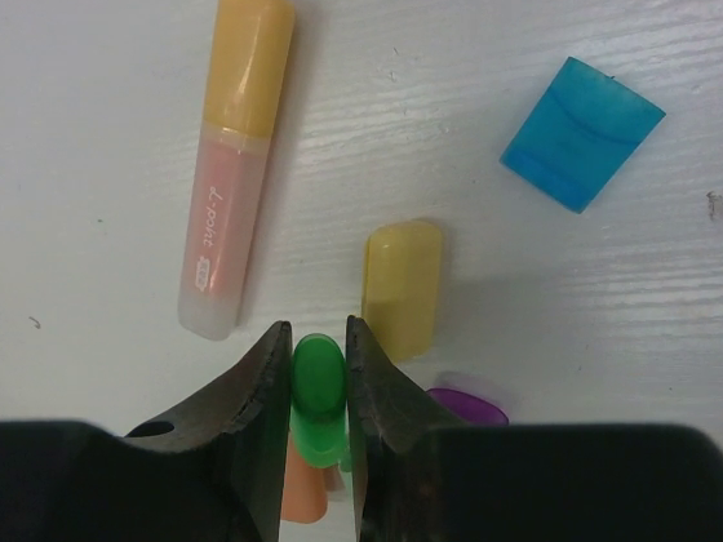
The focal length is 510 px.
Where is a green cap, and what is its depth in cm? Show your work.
Position in the image: (319, 385)
Endpoints: (315, 333), (321, 467)
Size in pixels = √((321 - 315)² + (467 - 333)²) = 134 px
Real size ≈ 3.7 cm
Distance = focal length × real size / size in pixels = 510 × 3.7 / 134 = 14.1 cm
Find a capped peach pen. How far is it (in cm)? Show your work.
Position in the image: (234, 160)
Endpoints: (196, 157), (267, 167)
Size in pixels = √((267 - 196)² + (167 - 157)²) = 72 px
Real size ≈ 2.3 cm
Distance = focal length × real size / size in pixels = 510 × 2.3 / 72 = 16.3 cm
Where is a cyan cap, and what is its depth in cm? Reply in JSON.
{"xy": [581, 133], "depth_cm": 12.2}
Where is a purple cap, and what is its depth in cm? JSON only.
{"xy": [468, 407], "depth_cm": 16.0}
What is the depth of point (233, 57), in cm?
14.6
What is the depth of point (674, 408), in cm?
14.0
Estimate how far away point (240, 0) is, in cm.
14.1
